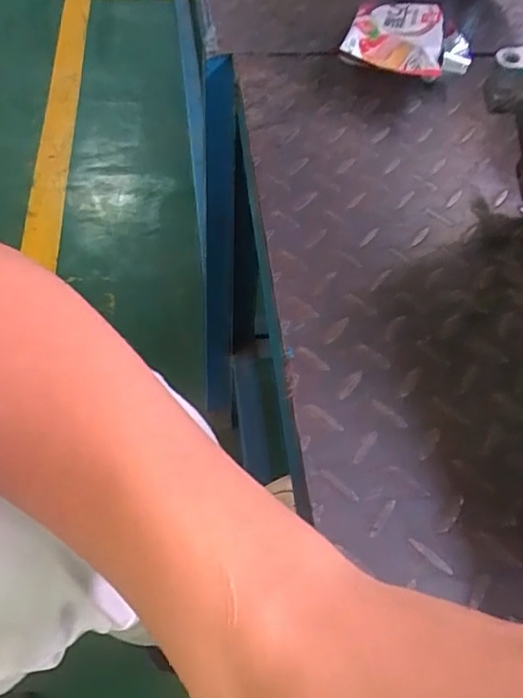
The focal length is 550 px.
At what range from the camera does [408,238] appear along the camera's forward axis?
398mm

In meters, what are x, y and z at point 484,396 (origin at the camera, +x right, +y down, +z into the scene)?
(0.133, 0.029, 0.331)

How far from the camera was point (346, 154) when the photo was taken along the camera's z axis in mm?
448

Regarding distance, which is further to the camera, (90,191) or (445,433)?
(90,191)

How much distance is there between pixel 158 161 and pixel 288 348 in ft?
4.524

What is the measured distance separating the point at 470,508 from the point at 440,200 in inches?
9.43

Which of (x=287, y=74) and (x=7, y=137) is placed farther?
(x=7, y=137)

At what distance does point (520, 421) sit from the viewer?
1.061ft

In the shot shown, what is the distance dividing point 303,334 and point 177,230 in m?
1.056

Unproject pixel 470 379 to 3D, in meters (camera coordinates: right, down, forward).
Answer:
(0.127, 0.019, 0.338)

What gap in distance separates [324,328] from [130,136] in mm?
1401

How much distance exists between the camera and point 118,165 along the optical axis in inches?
57.21

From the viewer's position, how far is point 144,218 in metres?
1.346

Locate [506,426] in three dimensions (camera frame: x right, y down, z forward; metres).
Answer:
(0.142, 0.045, 0.320)

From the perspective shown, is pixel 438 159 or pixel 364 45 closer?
pixel 438 159

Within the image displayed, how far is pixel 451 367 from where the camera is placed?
0.341 metres

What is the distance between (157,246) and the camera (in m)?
1.308

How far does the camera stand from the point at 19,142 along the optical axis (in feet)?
4.587

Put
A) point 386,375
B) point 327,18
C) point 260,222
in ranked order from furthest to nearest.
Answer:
point 327,18, point 260,222, point 386,375

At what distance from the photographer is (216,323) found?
2.673ft

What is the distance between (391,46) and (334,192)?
20.0 cm

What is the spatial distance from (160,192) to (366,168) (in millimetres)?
1039

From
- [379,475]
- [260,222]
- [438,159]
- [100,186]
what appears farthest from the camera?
[100,186]
